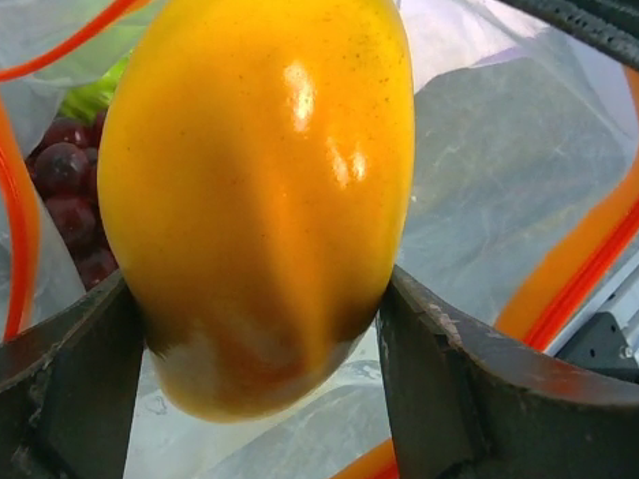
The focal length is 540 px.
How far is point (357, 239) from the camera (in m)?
0.102
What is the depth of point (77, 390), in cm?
9.0
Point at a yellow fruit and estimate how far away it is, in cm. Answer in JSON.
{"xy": [256, 165], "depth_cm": 9.2}
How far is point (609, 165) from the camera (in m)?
0.522
